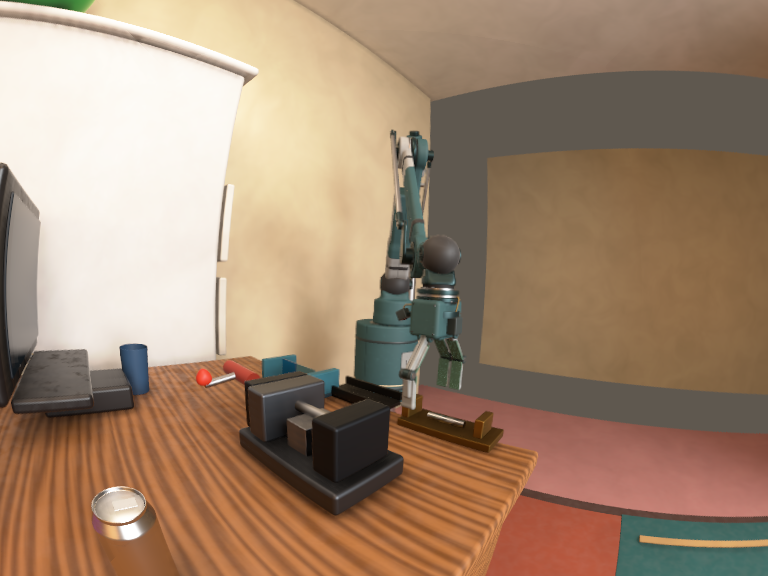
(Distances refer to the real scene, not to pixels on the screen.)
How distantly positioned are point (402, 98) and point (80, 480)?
309.5cm

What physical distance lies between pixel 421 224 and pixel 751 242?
14.957 ft

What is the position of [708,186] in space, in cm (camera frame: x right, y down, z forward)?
(399.1, -124.8, 247.8)

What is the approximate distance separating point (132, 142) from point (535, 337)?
14.565 ft

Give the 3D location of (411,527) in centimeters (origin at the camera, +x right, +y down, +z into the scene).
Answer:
(3.6, 31.4, 35.0)

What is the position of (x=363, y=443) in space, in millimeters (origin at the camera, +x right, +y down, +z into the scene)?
(-29, 220, 429)

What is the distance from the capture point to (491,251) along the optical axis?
441.3 centimetres

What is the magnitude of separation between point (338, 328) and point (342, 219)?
0.725m

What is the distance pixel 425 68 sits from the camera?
2.420 meters

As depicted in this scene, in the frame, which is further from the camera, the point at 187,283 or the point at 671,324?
the point at 671,324

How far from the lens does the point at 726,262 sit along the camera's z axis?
2379 millimetres

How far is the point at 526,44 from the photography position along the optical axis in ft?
6.137

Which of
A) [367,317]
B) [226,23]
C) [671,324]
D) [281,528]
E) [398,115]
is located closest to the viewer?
[281,528]

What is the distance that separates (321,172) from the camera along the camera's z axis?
1.956 m

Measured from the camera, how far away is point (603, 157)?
3.373 meters

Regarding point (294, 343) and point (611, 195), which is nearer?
point (294, 343)

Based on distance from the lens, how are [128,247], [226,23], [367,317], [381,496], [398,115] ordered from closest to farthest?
1. [381,496]
2. [128,247]
3. [226,23]
4. [367,317]
5. [398,115]

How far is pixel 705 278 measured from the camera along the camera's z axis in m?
2.578

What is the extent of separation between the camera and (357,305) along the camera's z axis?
7.539 ft

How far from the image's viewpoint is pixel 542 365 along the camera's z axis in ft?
12.874

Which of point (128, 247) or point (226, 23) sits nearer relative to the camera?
point (128, 247)

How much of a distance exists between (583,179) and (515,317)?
6.832 feet

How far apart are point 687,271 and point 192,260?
4.646 meters
